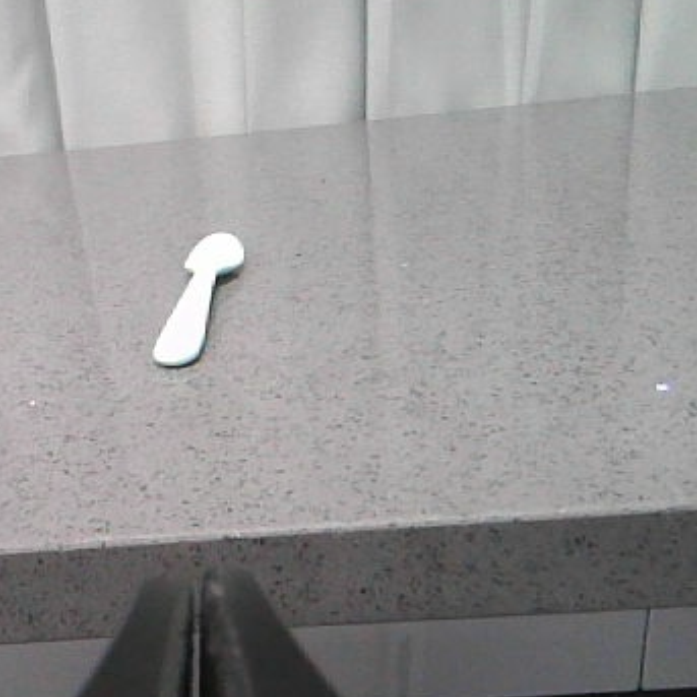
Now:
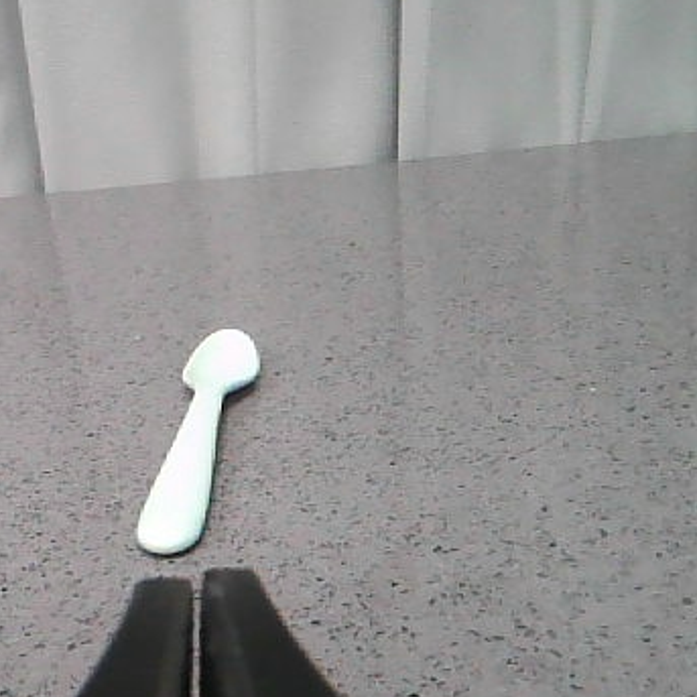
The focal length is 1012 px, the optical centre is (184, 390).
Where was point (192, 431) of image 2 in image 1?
[191, 297]
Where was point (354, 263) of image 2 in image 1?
[323, 193]
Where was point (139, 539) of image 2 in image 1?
[155, 358]
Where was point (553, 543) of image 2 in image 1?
[444, 351]
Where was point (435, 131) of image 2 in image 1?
[398, 94]
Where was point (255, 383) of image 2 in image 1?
[240, 269]
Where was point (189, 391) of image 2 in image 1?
[190, 273]
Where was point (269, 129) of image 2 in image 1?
[256, 93]
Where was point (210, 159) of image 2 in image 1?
[206, 122]
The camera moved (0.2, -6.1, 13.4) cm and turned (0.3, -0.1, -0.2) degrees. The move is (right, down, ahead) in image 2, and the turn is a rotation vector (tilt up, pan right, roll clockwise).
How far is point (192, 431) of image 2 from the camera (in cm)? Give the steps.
In image 1: (191, 297)
Lens distortion: small
Corrected for the turn = (191, 297) rotated by (-0.3, 0.1, 0.2) degrees = (193, 302)
Parallax in y = 302 − 431 = -129 px
Pixels from centre = 302 − 390 = -88 px
Depth = (focal length × move down − pixels from centre × move ahead) / parallax = (1012 × (-6.1) − (-88) × 13.4) / (-129) = (-6173.2 − (-1179.2)) / (-129) = -4994 / (-129) = 38.7 cm
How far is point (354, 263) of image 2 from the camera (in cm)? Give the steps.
In image 1: (323, 193)
Lens distortion: small
Corrected for the turn = (323, 193) rotated by (-0.3, 0.1, 0.2) degrees = (325, 199)
Parallax in y = 199 − 263 = -64 px
Pixels from centre = 199 − 390 = -191 px
Depth = (focal length × move down − pixels from centre × move ahead) / parallax = (1012 × (-6.1) − (-191) × 13.4) / (-64) = (-6173.2 − (-2559.4)) / (-64) = -3613.8 / (-64) = 56.5 cm
